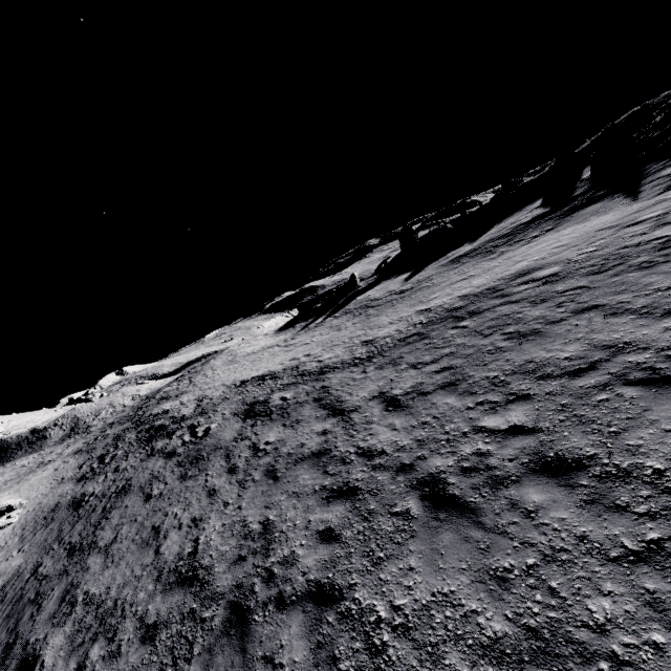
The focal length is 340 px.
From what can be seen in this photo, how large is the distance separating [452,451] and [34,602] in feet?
42.7

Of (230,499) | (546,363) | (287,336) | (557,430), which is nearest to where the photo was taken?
(557,430)

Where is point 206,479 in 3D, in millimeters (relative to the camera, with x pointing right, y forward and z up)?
(-4571, 11844, -5089)

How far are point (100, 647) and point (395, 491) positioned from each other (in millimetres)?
7126

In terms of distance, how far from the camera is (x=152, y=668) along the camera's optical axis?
591 centimetres

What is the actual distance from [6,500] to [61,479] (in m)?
2.49

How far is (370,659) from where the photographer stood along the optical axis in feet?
13.6

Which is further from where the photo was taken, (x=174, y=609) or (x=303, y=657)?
(x=174, y=609)

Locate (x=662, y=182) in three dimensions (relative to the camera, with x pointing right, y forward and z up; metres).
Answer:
(15.53, 15.95, 7.25)

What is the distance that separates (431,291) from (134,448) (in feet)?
68.1

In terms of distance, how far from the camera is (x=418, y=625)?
4207 mm

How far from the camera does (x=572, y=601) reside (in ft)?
11.8

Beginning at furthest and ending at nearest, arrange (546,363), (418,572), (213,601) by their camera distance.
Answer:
1. (546,363)
2. (213,601)
3. (418,572)

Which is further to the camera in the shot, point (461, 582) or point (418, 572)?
point (418, 572)

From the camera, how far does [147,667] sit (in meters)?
5.99

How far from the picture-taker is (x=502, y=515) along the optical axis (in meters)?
4.91

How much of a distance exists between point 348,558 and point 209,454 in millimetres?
9775

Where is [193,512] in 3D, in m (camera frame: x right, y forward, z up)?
(-4.31, 10.19, -5.36)

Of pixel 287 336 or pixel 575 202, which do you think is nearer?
pixel 575 202

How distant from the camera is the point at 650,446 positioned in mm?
4656

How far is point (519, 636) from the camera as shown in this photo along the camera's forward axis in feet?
11.7

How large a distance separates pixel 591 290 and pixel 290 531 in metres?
10.5

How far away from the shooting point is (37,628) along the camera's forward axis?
8.77 metres
